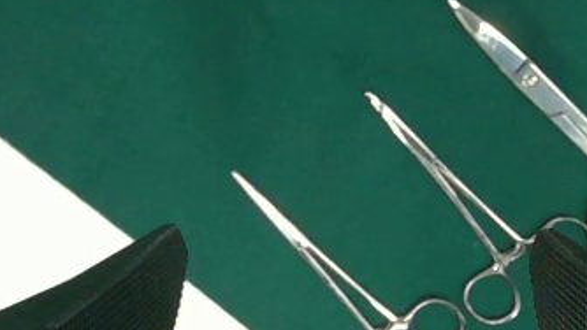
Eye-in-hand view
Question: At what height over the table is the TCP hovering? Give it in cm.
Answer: 12.6 cm

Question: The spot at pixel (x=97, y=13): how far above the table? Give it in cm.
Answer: 0.0 cm

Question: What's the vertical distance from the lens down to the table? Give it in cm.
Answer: 25.8 cm

